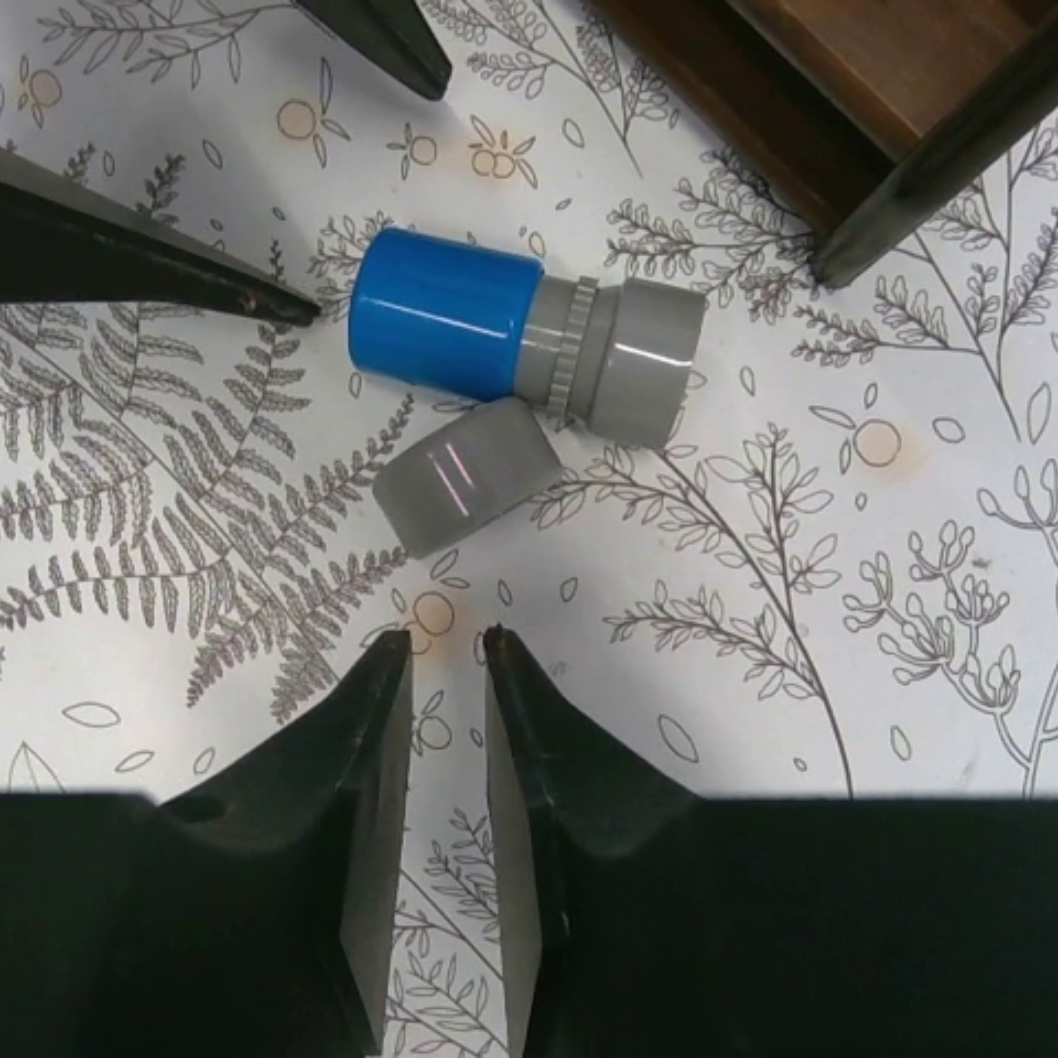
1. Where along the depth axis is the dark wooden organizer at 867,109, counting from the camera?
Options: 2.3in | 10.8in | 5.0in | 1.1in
5.0in
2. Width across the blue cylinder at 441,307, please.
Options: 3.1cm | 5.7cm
3.1cm
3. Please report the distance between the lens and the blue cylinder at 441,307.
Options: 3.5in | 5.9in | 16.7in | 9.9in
5.9in
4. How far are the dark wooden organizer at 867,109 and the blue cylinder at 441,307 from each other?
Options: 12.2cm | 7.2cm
7.2cm
